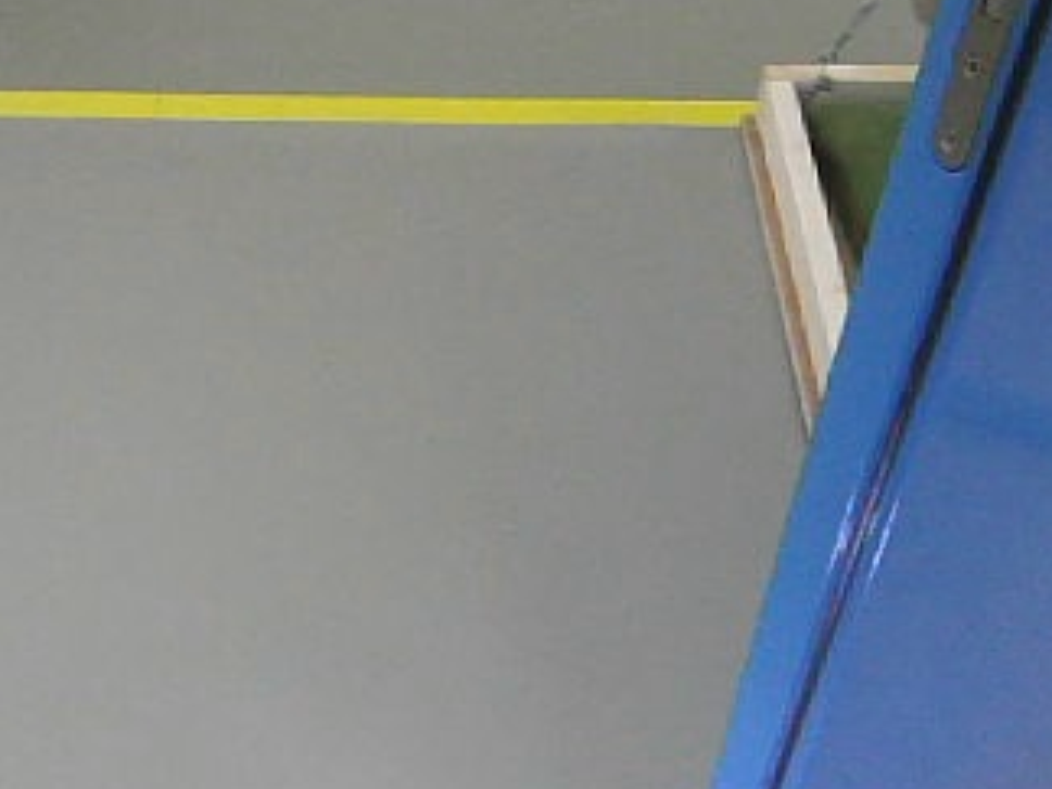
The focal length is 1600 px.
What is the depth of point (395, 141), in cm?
208.8
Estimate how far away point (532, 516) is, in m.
1.67
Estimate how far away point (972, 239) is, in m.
0.64
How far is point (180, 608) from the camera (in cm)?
159.5
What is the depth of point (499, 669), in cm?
154.3
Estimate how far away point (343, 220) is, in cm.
197.2
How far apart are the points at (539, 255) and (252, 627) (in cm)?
62.6
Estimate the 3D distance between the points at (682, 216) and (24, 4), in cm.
103.4
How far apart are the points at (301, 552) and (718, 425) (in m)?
0.48
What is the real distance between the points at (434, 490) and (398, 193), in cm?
50.6
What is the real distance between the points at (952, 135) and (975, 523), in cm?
26.8
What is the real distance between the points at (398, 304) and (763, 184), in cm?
48.2
